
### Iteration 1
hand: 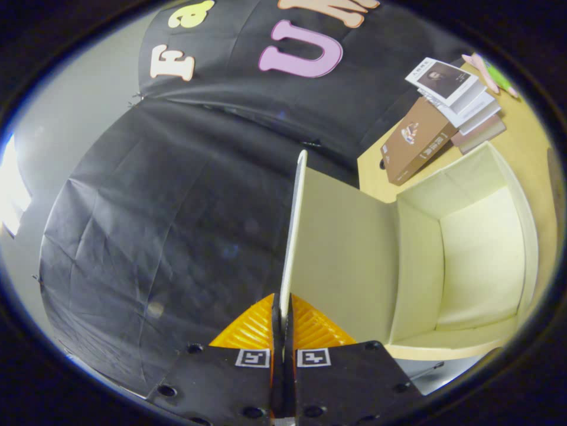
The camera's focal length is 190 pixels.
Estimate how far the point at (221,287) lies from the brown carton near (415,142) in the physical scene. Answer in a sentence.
In the real scene, the brown carton near (415,142) and the point at (221,287) are separated by 29.9 in, point to point.
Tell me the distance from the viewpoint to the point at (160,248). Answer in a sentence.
From the viewpoint of this photo, the point at (160,248) is 21.2 in away.
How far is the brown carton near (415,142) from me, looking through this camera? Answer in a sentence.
The brown carton near (415,142) is at a depth of 15.9 in.
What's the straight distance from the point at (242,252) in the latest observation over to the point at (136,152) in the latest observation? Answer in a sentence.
The point at (136,152) in the latest observation lies at a distance from the point at (242,252) in the latest observation of about 26.9 in.

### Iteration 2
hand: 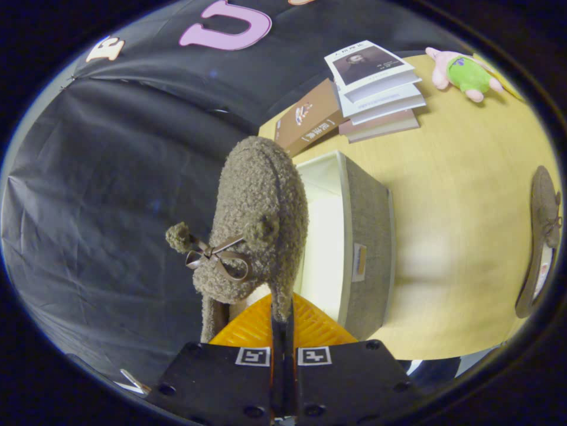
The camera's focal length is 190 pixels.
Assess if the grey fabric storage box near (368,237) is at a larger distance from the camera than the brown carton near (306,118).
No
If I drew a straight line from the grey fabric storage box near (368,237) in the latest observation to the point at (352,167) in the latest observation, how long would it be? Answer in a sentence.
The segment joining the grey fabric storage box near (368,237) in the latest observation and the point at (352,167) in the latest observation has a length of 3.8 in.
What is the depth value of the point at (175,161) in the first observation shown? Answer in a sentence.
The point at (175,161) in the first observation shown lies at roughly 26.7 in from the camera.
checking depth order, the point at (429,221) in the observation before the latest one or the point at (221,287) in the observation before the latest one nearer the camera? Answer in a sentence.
Between the point at (429,221) in the observation before the latest one and the point at (221,287) in the observation before the latest one, the one that comes first in depth is the point at (429,221) in the observation before the latest one.
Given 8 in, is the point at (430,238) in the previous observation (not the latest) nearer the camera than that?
No
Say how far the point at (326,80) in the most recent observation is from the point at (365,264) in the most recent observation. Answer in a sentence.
Measured in 3D, the distance from the point at (326,80) in the most recent observation to the point at (365,264) in the most recent observation is 21.6 in.
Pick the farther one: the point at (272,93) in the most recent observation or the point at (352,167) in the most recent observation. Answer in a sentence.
Measured from the camera, the farther of the point at (272,93) in the most recent observation and the point at (352,167) in the most recent observation is the point at (272,93) in the most recent observation.
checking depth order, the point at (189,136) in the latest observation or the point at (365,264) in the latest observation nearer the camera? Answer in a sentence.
When the point at (189,136) in the latest observation and the point at (365,264) in the latest observation are compared by distance to the camera, the closer is the point at (365,264) in the latest observation.
